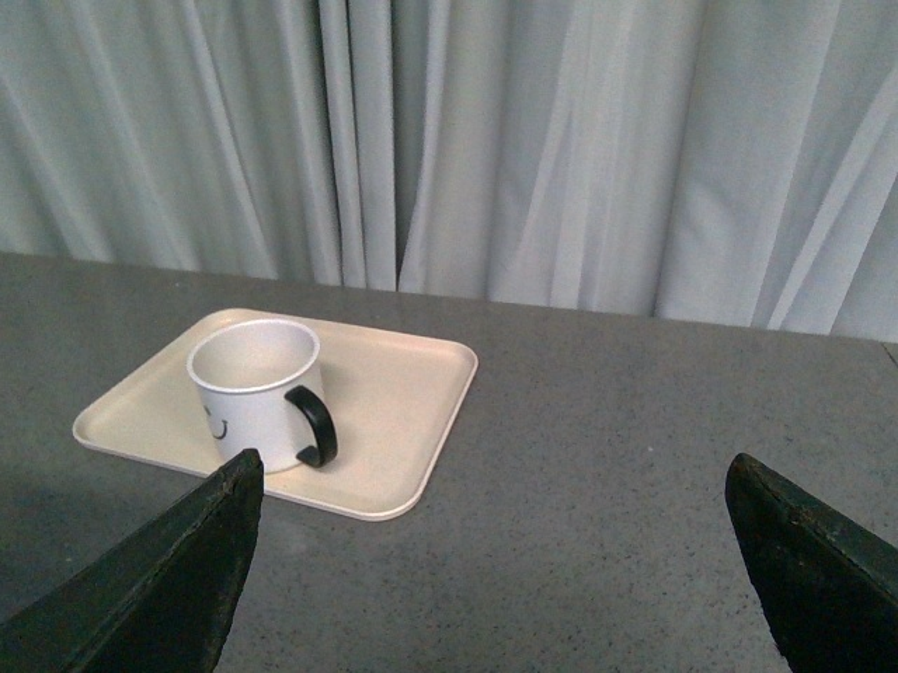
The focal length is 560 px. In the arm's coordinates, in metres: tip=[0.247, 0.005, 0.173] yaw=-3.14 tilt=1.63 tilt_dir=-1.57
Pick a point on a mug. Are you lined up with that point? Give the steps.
Mug: at (254, 370)
Where the gripper would land if lowered vertically: below the picture
Offset right in the picture ≈ -0.173 m
Offset up in the picture ≈ 0.318 m
Picture right, in the arm's axes = (cos(yaw), sin(yaw)) = (cos(-3.14), sin(-3.14)) = (-1.000, -0.002)
Picture up, in the arm's axes = (-sin(yaw), cos(yaw)) = (0.002, -1.000)
Move = offset right × picture right + offset up × picture up = -0.173 × (-1.000, -0.002) + 0.318 × (0.002, -1.000) = (0.174, -0.318) m
Target = tip + move = (0.247, 0.005) + (0.174, -0.318) = (0.421, -0.313) m
Distance to move = √(0.174² + (-0.318)²) = 0.362 m
Lined up (within 0.02 m)? 0.362 ≥ 0.02, so no
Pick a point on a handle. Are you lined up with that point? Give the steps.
Handle: at (316, 456)
Where the gripper would land if lowered vertically: below the picture
Offset right in the picture ≈ -0.113 m
Offset up in the picture ≈ 0.250 m
Picture right, in the arm's axes = (cos(yaw), sin(yaw)) = (cos(-3.14), sin(-3.14)) = (-1.000, -0.002)
Picture up, in the arm's axes = (-sin(yaw), cos(yaw)) = (0.002, -1.000)
Move = offset right × picture right + offset up × picture up = -0.113 × (-1.000, -0.002) + 0.250 × (0.002, -1.000) = (0.114, -0.250) m
Target = tip + move = (0.247, 0.005) + (0.114, -0.250) = (0.361, -0.245) m
Distance to move = √(0.114² + (-0.250)²) = 0.275 m
Lined up (within 0.02 m)? 0.275 ≥ 0.02, so no
